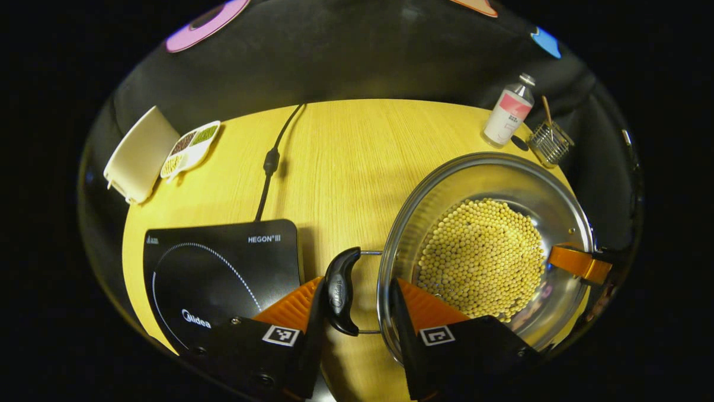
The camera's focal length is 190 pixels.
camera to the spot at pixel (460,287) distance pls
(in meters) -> 0.155 m
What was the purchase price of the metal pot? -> Cannot be determined from the photo
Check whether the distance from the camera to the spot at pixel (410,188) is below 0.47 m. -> Yes
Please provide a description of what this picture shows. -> A wooden table holds a black induction cooktop, a metal pot containing many small yellowish round pieces, a bottle with a pink label and pale containers, with gripper fingers visible in the foreground.
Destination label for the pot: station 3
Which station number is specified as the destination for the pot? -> The specified destination for the pot is station 3.
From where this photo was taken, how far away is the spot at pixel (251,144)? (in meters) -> 0.291 m
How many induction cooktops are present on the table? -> One induction cooktop
